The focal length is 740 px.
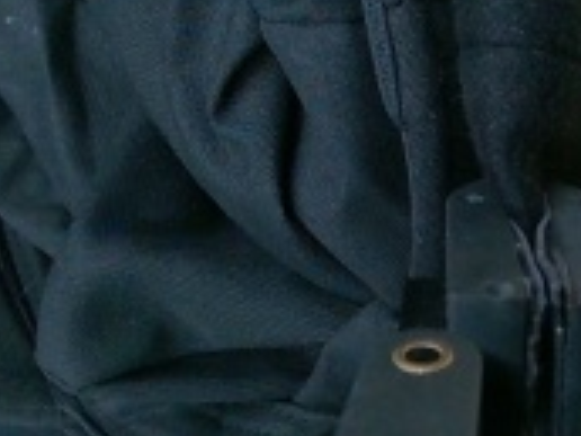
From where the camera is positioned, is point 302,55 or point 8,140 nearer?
point 302,55

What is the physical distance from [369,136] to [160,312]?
0.072 metres

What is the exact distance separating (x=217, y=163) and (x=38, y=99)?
0.274ft

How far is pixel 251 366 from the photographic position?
17.2 cm

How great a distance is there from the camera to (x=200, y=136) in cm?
15.0

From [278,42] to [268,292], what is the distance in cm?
5.5

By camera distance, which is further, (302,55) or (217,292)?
(217,292)

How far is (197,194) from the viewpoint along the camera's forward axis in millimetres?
175

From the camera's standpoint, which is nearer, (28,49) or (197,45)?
(197,45)

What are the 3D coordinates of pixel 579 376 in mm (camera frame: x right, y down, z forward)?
(31, 17, 75)

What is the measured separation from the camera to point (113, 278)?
0.556ft

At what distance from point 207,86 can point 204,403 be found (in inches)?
2.96

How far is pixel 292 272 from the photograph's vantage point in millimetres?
157

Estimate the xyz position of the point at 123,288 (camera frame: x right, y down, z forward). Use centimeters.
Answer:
(-3.4, 1.5, 16.9)

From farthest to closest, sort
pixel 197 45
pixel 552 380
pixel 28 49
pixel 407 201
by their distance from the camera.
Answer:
pixel 28 49 → pixel 197 45 → pixel 407 201 → pixel 552 380

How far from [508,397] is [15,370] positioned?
169 mm

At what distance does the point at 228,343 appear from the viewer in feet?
0.551

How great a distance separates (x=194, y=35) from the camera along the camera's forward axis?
5.80 inches

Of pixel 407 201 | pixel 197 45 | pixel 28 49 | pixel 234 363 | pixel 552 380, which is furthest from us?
pixel 28 49

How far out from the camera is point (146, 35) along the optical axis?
0.161 meters

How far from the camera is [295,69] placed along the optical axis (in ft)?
0.415

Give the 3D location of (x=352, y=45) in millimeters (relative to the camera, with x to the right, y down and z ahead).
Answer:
(10, -28, 117)
